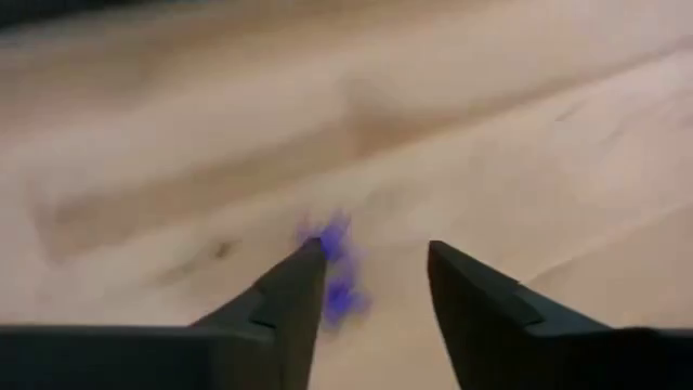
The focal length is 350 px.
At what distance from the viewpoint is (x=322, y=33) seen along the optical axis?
174 millimetres

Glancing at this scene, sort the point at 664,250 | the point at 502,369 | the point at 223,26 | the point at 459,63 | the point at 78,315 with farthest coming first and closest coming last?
1. the point at 664,250
2. the point at 459,63
3. the point at 223,26
4. the point at 78,315
5. the point at 502,369

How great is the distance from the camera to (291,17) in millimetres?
171

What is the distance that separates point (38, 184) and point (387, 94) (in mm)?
159

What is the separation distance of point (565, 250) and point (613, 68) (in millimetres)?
118

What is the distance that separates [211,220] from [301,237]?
0.134ft

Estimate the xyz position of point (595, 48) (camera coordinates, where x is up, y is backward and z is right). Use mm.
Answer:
(91, -211, 150)

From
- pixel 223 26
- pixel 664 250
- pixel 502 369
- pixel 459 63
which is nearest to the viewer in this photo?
pixel 502 369

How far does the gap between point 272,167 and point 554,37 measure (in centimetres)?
18.1

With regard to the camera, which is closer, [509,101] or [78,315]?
[78,315]

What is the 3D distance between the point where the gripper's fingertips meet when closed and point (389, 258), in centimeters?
6.5

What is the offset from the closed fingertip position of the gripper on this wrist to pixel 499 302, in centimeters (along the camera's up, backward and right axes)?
(-0.1, 4.3, 1.9)

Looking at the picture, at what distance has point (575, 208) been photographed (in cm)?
19.8

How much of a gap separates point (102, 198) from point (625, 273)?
27.5 cm

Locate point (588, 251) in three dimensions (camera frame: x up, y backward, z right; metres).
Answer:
(-0.031, -0.198, 0.137)

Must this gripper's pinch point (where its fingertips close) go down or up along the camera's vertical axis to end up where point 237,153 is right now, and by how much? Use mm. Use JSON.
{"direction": "up", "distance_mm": 39}

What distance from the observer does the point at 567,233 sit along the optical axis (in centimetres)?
19.6

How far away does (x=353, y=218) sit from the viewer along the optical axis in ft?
0.559

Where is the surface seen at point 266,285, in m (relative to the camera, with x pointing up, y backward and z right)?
(-0.018, -0.073, -0.017)

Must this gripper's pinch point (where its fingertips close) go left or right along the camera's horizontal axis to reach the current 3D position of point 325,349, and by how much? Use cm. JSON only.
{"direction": "left", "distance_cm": 2.1}

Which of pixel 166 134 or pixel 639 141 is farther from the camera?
pixel 639 141

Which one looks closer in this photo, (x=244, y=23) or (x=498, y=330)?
(x=498, y=330)

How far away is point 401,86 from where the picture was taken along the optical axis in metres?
0.181

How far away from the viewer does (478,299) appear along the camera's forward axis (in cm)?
7.2

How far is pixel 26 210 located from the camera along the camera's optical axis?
0.463 feet

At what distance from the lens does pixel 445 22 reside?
7.46 inches

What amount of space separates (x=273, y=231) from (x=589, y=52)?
0.699 ft
